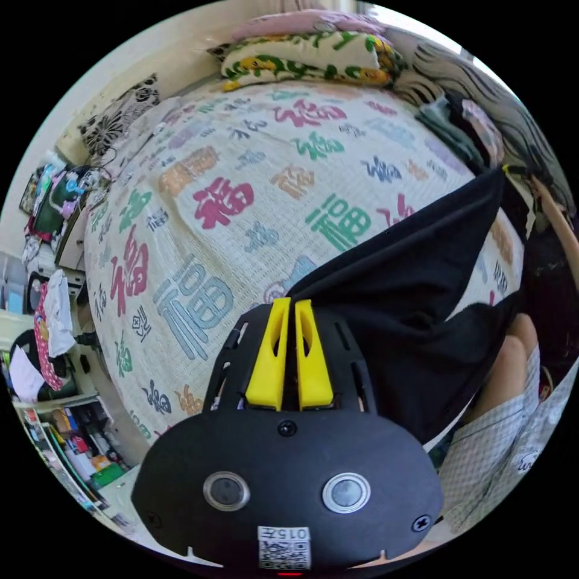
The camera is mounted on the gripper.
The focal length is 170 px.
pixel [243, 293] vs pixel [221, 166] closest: pixel [243, 293]
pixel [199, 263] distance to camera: 0.31 m
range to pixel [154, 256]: 0.32 m
